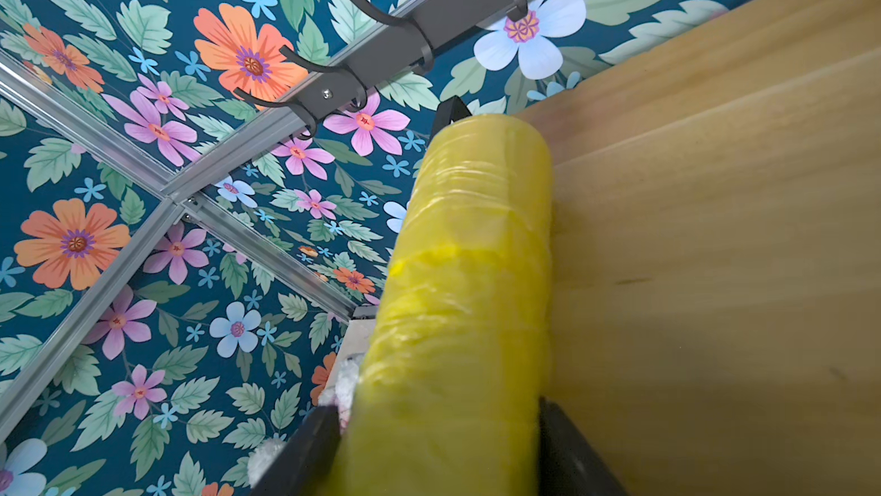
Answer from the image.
Operator: Distance between end-effector fingertips and the yellow roll at x=434, y=469, in centimeters?
Robot: 2.9
